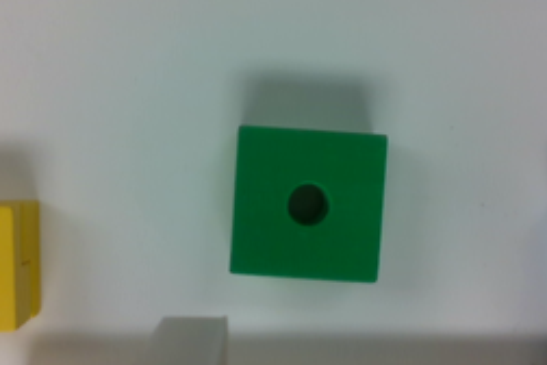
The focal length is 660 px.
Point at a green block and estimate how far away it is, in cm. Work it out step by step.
Pixel: (309, 185)
Opposite edges: (234, 199), (381, 209)
Apparent size = sqrt((381 - 234)**2 + (209 - 199)**2) = 147 px
Physical size ~ 5.9 cm
Distance from the camera = focal length * physical size / apparent size = 660 * 5.9 / 147 = 26.5 cm
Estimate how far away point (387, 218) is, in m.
0.295
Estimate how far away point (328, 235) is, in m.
0.266
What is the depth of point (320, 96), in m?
0.294
